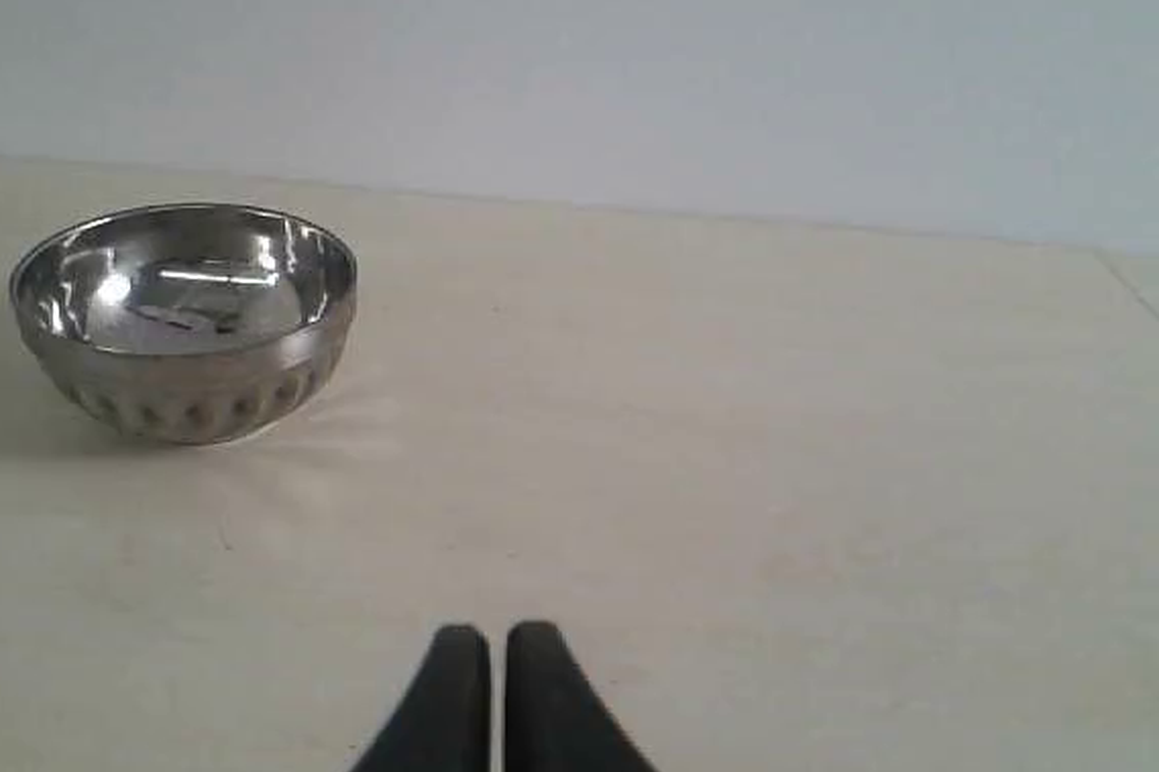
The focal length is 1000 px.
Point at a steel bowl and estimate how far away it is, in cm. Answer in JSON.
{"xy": [188, 320], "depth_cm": 46.6}
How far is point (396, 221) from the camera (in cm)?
63.3
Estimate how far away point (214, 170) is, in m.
0.68
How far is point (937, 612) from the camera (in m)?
0.38
